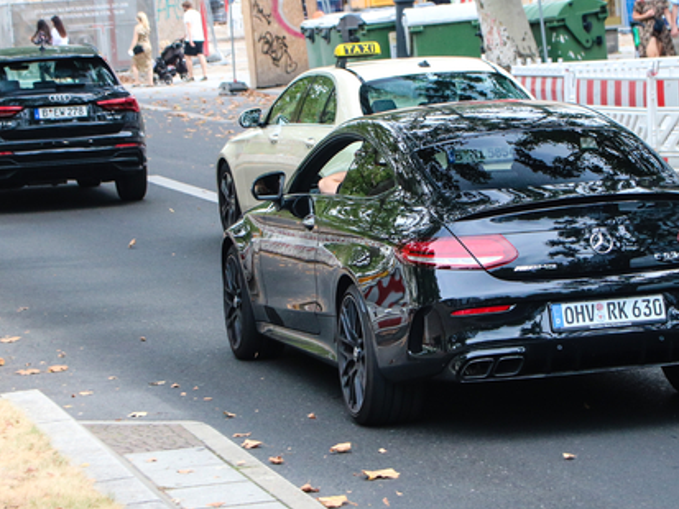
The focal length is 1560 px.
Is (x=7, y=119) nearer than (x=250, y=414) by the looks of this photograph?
No

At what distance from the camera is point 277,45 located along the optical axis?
33939 millimetres

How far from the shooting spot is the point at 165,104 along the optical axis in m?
31.1

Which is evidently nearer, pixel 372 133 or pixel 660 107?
pixel 372 133

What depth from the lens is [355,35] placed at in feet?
94.5

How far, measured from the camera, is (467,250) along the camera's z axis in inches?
249

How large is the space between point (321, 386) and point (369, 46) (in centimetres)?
1206

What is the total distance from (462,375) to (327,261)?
114 centimetres

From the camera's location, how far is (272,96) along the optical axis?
1236 inches

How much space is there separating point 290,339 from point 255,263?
57 centimetres

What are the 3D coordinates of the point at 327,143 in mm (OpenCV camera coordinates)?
(-59, -565, 7968)

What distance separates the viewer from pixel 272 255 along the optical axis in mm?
8125

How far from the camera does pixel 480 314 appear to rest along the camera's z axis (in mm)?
6316

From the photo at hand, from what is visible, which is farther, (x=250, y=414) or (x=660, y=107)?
(x=660, y=107)

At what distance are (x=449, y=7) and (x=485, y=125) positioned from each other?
2114 cm

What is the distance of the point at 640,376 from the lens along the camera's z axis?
774 centimetres

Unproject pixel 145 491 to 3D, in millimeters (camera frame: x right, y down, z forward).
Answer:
(-671, 822, 5468)

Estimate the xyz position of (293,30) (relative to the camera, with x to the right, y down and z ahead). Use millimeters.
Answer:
(-1007, -4910, 34199)

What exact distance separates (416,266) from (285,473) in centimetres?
99

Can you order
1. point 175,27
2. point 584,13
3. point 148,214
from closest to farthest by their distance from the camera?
point 148,214 → point 584,13 → point 175,27

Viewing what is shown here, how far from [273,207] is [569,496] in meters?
3.11

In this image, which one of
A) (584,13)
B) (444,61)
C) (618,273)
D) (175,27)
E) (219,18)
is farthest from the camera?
(219,18)

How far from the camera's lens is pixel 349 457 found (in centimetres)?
647
